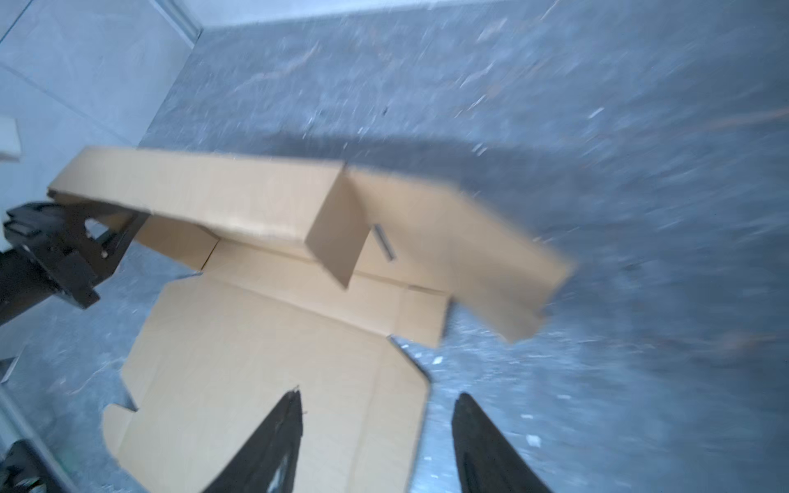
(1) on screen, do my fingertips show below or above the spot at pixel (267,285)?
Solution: below
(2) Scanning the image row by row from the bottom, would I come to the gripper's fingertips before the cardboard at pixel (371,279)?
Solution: yep
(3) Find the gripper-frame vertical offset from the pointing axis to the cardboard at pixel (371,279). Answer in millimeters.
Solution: down 70 millimeters
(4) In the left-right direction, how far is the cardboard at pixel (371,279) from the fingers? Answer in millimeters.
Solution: left 12 millimeters
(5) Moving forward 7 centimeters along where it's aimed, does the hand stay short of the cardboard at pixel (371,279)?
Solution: yep
